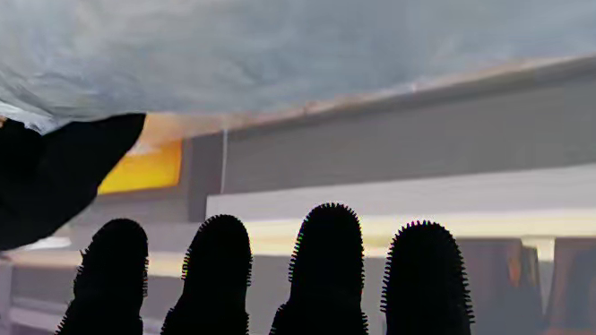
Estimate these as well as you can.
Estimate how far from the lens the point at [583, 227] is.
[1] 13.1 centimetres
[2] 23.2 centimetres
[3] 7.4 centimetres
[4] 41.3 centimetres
4

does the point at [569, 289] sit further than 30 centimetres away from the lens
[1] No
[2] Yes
2

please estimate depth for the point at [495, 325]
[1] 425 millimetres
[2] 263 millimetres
1

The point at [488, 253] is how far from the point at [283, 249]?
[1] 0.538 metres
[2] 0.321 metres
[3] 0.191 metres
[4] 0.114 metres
3

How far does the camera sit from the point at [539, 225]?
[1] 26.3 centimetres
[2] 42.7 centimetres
2

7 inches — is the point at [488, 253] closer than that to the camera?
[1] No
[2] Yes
1

